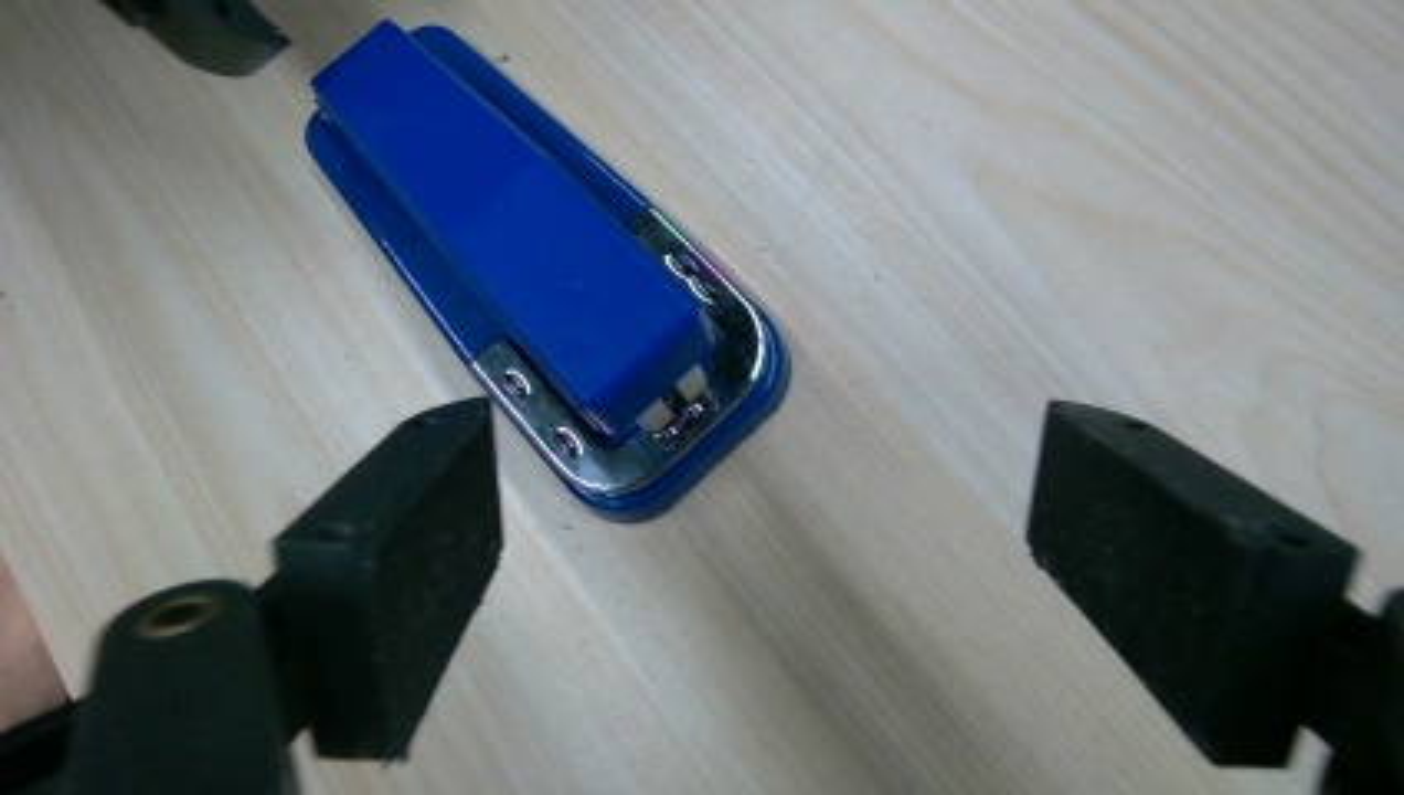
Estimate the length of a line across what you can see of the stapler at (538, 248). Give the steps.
True span ≈ 5.5 cm
Edges: (443, 336), (619, 175)
Span in the image = sqrt((619 - 443)^2 + (336 - 175)^2) = 239 px
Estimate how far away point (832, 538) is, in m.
0.154
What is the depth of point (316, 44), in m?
0.197
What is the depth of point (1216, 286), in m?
0.157
